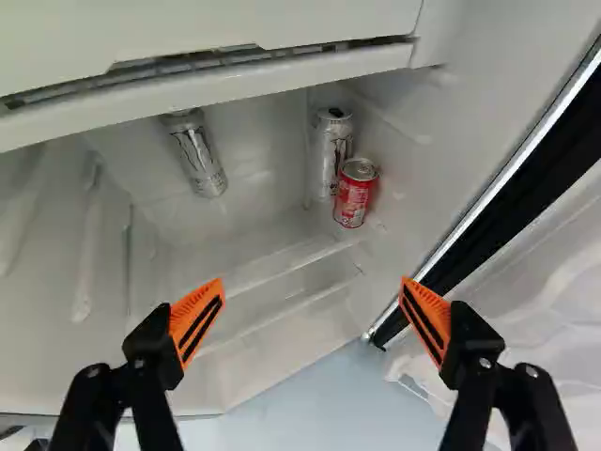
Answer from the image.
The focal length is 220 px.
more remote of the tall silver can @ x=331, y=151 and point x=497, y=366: the tall silver can @ x=331, y=151
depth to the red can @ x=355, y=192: 12.4 inches
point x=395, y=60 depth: 7.2 inches
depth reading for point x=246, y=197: 20.3 inches
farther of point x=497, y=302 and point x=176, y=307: point x=497, y=302
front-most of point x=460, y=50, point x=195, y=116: point x=460, y=50
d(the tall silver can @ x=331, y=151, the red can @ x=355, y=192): 2.8 inches
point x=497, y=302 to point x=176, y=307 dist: 11.1 inches
